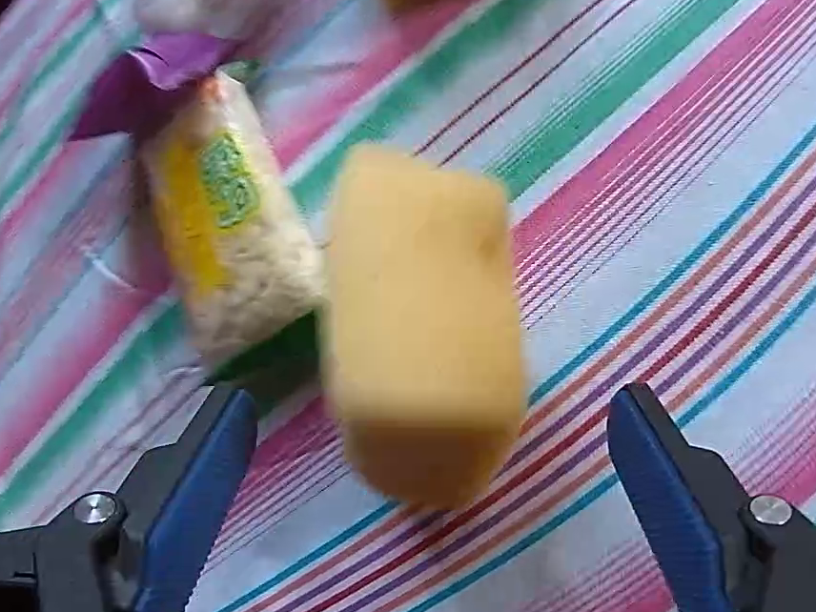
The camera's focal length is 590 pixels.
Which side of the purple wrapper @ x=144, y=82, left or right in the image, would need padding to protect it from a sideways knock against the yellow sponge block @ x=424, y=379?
Right.
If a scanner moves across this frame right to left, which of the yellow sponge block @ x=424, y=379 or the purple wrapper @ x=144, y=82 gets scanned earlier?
The yellow sponge block.
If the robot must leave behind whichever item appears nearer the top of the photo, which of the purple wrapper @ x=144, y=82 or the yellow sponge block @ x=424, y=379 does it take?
The yellow sponge block.
